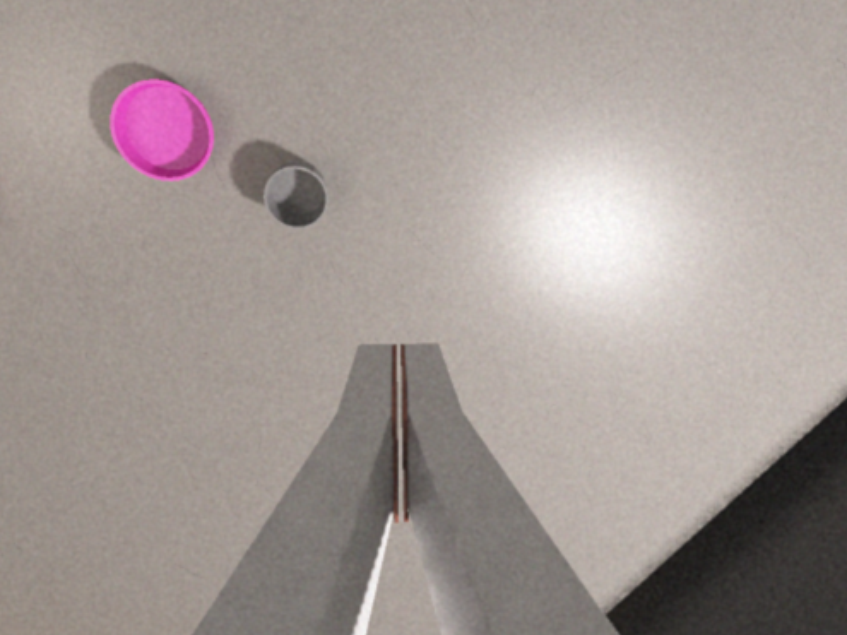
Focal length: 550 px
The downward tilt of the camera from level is 62 degrees.
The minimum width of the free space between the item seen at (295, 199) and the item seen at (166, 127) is 3.3 centimetres.
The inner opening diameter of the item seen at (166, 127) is 4.8 centimetres.
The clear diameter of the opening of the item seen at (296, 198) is 3.3 centimetres.
